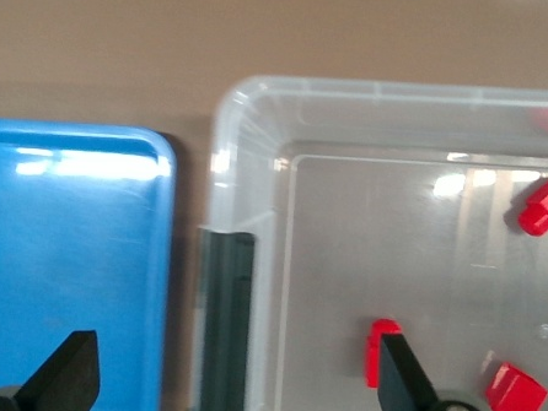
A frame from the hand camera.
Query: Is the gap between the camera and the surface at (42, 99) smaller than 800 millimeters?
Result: yes
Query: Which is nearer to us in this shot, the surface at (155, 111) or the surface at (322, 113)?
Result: surface at (322, 113)
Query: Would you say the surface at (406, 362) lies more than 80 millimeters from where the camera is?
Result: yes
